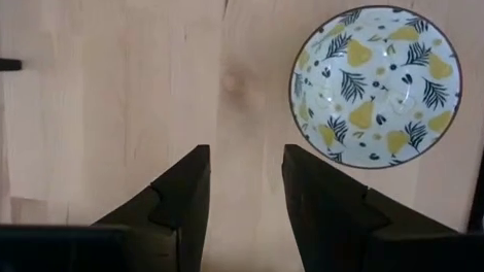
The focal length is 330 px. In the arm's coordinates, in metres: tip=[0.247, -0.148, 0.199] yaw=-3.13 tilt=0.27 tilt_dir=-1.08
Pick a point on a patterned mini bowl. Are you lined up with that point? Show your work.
Patterned mini bowl: pixel (375, 79)
Spot straight below the gripper: (245, 98)
Offset right in the picture ≈ 0.112 m
Offset up in the picture ≈ 0.019 m
Picture right, in the arm's axes = (cos(yaw), sin(yaw)) = (cos(-3.13), sin(-3.13)) = (-1.000, -0.012)
Picture up, in the arm's axes = (-sin(yaw), cos(yaw)) = (0.012, -1.000)
Move = offset right × picture right + offset up × picture up = 0.112 × (-1.000, -0.012) + 0.019 × (0.012, -1.000) = (-0.112, -0.020) m
Goal = tip + move = (0.247, -0.148) + (-0.112, -0.020) = (0.135, -0.168) m
Length of the move = √((-0.112)² + (-0.020)²) = 0.114 m
Lined up (within 0.02 m)? 0.114 ≥ 0.02, so no
